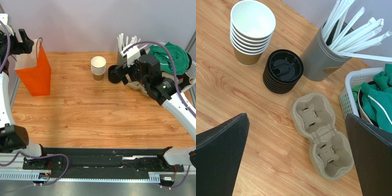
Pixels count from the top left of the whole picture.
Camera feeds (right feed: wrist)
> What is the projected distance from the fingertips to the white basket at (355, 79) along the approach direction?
Approx. 26.5 centimeters
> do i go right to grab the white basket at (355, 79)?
Yes
